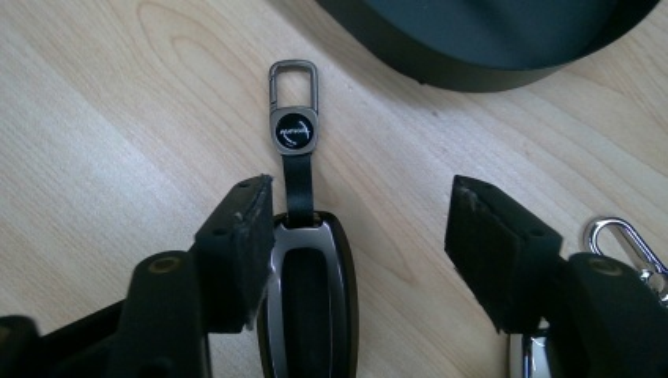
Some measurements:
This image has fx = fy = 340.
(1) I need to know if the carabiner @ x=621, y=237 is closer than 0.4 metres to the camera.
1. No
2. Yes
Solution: 2
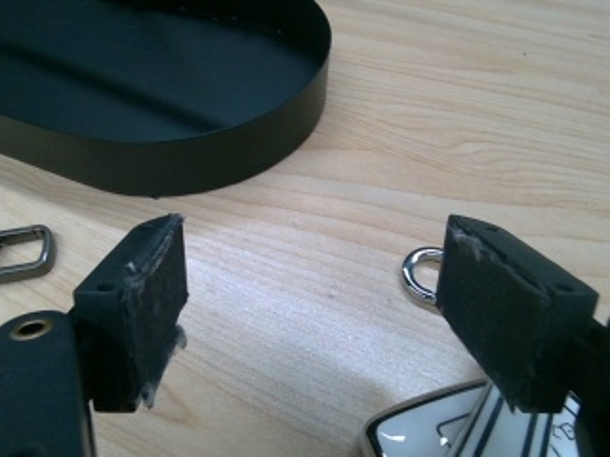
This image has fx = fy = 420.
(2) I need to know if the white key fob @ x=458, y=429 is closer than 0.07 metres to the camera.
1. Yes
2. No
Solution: 2
